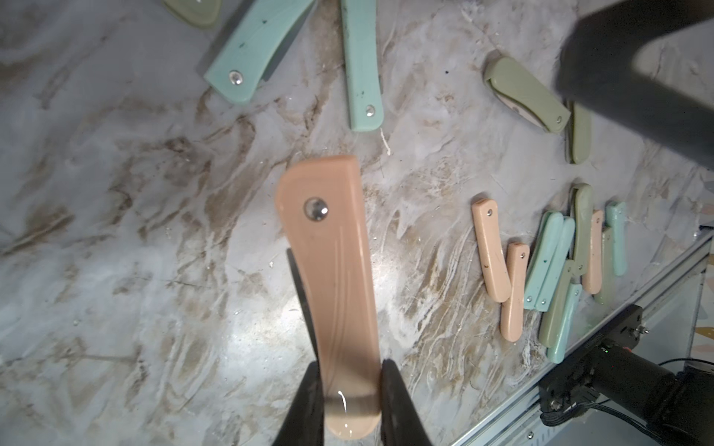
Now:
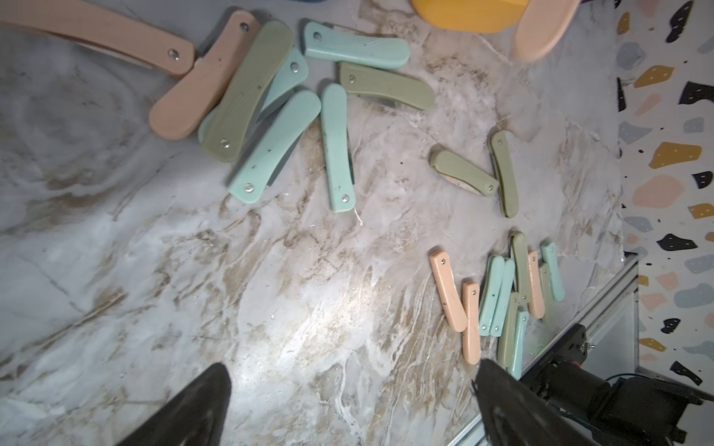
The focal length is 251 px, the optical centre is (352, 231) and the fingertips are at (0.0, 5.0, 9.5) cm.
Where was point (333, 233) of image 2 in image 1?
[352, 162]
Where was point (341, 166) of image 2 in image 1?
[366, 63]
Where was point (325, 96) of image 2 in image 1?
out of view
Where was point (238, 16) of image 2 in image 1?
out of view
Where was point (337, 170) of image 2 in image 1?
[360, 67]
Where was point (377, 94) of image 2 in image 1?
out of view
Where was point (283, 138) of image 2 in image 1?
[284, 6]
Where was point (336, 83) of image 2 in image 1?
out of view
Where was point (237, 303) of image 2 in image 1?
[224, 243]
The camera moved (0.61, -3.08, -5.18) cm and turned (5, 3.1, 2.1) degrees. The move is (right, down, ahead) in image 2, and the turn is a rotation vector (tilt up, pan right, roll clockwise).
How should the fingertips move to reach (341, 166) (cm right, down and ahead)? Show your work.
Match in image 1: (366, 63)
Lens distortion: small
Corrected for the turn = (366, 63) rotated by (-5, -3.1, -2.1) degrees = (347, 93)
Shift in y = 93 - 166 = -73 px
Pixels from centre = 93 - 231 = -138 px
Depth = (focal length * move down - pixels from centre * move ahead) / shift = (251 * (-3.08) - (-138) * (-5.18)) / (-73) = (-773.08 - 714.84) / (-73) = -1487.92 / (-73) = 20.4 cm
Right of the camera: about -0.9 cm
Down from the camera: about -4.9 cm
Offset = (right, down, depth) - fingertips = (-0.9, -4.9, 20.4) - (0.0, 5.0, 9.5) = (-0.9, -9.9, 10.9) cm
If I closed now, would that point be between the fingertips? no
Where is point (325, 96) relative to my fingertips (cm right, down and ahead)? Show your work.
Match in image 1: out of view, so can't triangulate
Depth by eye: about 19.8 cm
Right of the camera: about -2.1 cm
Down from the camera: about -10.0 cm
Offset = (right, down, depth) - fingertips = (-2.1, -10.0, 19.8) - (0.0, 5.0, 9.5) = (-2.1, -15.0, 10.3) cm
If I closed now, would that point be between the fingertips? no
